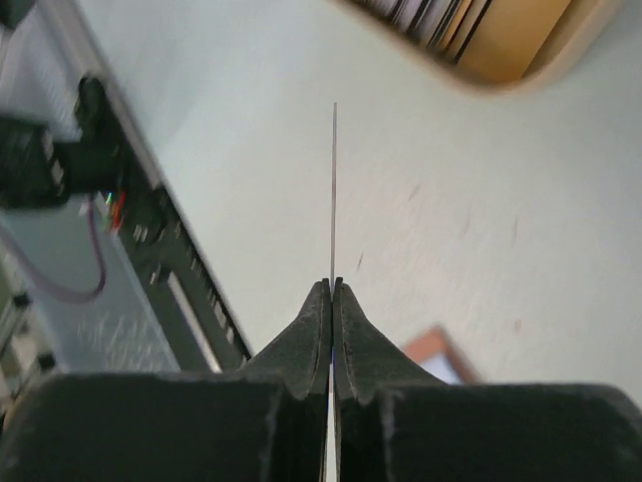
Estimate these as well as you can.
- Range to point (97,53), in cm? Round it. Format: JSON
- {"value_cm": 49}
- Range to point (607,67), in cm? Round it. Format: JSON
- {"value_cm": 20}
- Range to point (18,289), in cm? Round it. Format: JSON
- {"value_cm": 82}
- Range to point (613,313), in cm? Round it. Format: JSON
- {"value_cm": 22}
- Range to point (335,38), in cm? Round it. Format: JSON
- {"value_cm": 30}
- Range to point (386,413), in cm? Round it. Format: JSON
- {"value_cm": 3}
